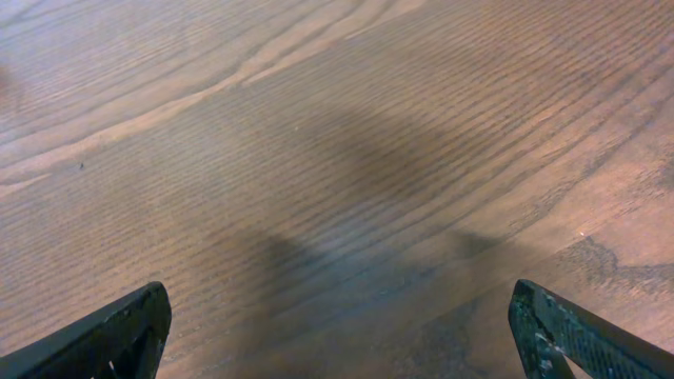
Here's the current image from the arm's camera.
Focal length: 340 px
**Question:** How far into the scene is the spot at pixel (61,322), counting from the camera (centimetres)? Use a full sentence.
**Answer:** Measured from the camera, the spot at pixel (61,322) is 16.6 centimeters away.

**Question:** Distance of the spot at pixel (580,260) from the lens (centimetres)? Use a full sentence.
**Answer:** The camera is separated from the spot at pixel (580,260) by 13.9 centimeters.

**Question:** What is the distance between the camera and the spot at pixel (410,330) (centimetres)? Use a full sentence.
**Answer:** The camera depth at the spot at pixel (410,330) is 13.7 centimeters.

